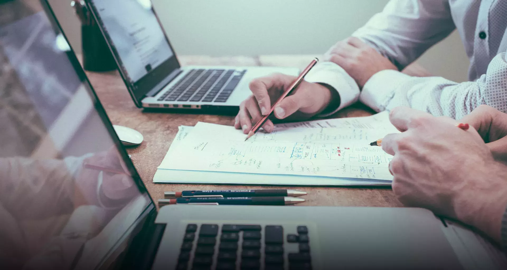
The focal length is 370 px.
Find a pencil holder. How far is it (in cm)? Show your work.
Pixel: (95, 50)
Edge pixels: (85, 24), (103, 71)
Span in pixels = √((103 - 85)² + (71 - 24)²) = 50 px
Physical span ≈ 8.9 cm
Depth = focal length · physical span / span in pixels = 370 · 8.9 / 50 = 65.9 cm
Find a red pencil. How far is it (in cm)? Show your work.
Pixel: (281, 97)
Edge pixels: (245, 140), (317, 58)
Span in pixels = √((317 - 245)² + (140 - 58)²) = 109 px
Physical span ≈ 13.4 cm
Depth = focal length · physical span / span in pixels = 370 · 13.4 / 109 = 45.5 cm
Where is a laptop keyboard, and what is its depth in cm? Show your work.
Pixel: (204, 86)
Edge pixels: (158, 99), (246, 71)
Span in pixels = √((246 - 158)² + (99 - 71)²) = 92 px
Physical span ≈ 14.2 cm
Depth = focal length · physical span / span in pixels = 370 · 14.2 / 92 = 57.1 cm
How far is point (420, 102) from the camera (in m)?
0.462
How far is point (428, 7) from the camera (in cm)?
59.8
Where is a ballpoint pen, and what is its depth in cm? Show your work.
Pixel: (232, 200)
Edge pixels: (158, 200), (304, 200)
Span in pixels = 304 - 158 = 146 px
Physical span ≈ 12.5 cm
Depth = focal length · physical span / span in pixels = 370 · 12.5 / 146 = 31.7 cm
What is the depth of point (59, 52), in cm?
25.9
